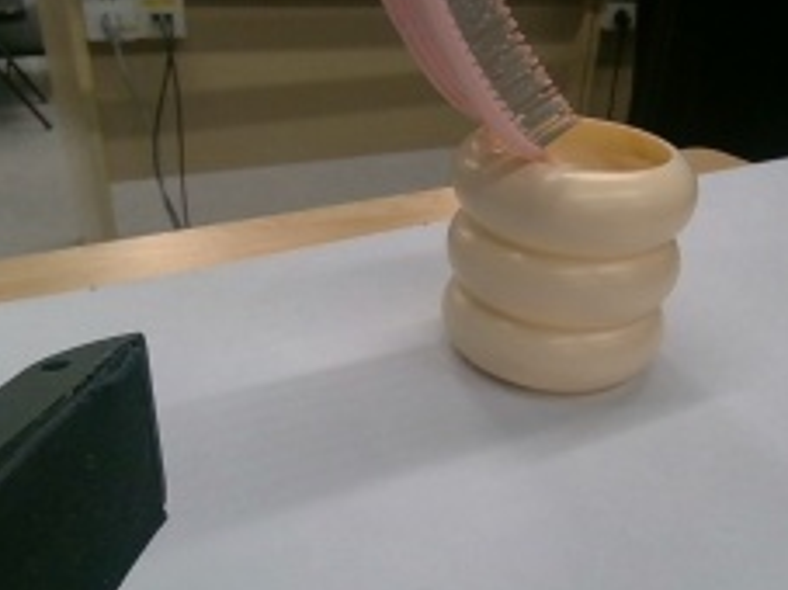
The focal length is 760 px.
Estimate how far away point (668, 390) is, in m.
0.344
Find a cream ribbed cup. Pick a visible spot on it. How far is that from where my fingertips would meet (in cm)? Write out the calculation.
Where the fingertips would meet: at (518, 360), depth ≈ 11.2 cm
Cream ribbed cup: at (571, 216), depth ≈ 28.5 cm
Ahead = object depth - fingertip depth = 28.5 - 11.2 = 17.3 cm
Right of the fingertips ≈ 3.5 cm
Down from the fingertips ≈ -5.1 cm
Total distance = sqrt(ahead^2 + right^2 + down^2) = sqrt(17.3^2 + 3.5^2 + (-5.1)^2) = 18.4 cm
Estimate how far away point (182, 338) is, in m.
0.356
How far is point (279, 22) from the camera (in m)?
1.495
